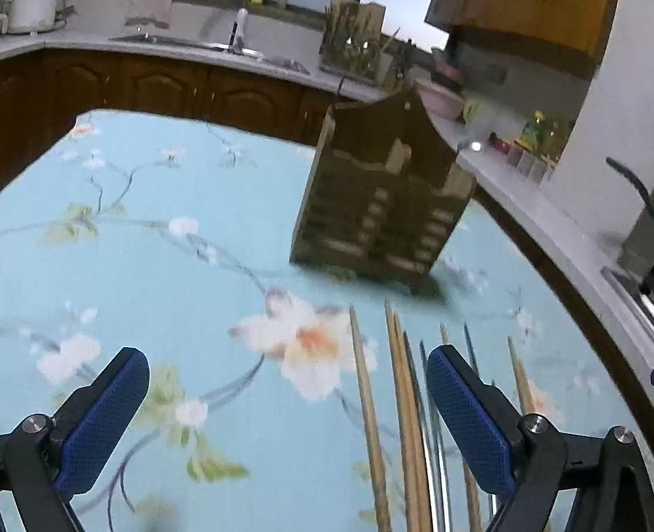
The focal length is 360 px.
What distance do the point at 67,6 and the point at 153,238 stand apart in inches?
75.21

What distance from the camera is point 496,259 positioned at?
52.9 cm

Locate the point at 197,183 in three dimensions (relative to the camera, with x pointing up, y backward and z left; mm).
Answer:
(101, -410, 157)

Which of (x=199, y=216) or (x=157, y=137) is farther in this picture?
(x=157, y=137)

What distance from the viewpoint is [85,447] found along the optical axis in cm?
6.1

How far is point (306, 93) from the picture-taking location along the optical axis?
1221mm

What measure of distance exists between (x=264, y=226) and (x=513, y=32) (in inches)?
50.19

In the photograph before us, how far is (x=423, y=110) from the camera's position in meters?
0.328

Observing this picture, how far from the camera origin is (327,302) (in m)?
0.319

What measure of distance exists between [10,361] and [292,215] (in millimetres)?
332

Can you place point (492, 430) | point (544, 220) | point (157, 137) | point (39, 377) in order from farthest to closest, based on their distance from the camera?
1. point (544, 220)
2. point (157, 137)
3. point (39, 377)
4. point (492, 430)

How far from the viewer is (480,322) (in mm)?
374

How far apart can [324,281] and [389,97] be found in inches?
7.49

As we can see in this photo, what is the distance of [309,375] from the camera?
9.79 inches

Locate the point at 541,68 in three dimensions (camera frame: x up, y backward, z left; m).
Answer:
(0.828, -1.183, -0.967)

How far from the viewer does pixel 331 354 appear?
0.272m

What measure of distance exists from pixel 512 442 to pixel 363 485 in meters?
0.158

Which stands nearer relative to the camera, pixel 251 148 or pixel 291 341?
pixel 291 341

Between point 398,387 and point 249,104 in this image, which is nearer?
point 398,387

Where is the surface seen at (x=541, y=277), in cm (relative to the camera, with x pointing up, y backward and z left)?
(-2.3, -55.0, -37.8)

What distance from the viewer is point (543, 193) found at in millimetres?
935

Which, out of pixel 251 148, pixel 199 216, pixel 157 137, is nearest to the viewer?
pixel 199 216

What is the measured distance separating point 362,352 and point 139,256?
20.5cm
